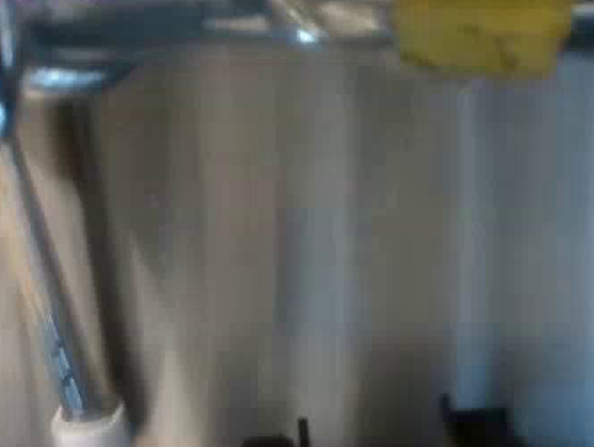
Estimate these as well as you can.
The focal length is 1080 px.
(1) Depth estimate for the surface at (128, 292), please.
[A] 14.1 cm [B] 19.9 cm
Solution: B
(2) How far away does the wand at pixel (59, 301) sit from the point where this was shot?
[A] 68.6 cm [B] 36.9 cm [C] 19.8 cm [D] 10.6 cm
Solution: C
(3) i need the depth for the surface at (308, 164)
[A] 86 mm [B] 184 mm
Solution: B
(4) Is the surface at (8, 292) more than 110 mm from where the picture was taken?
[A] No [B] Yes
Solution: B
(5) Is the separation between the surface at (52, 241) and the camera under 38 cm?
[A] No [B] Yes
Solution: B
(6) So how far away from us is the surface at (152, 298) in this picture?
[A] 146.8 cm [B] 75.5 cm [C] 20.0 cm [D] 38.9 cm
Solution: C
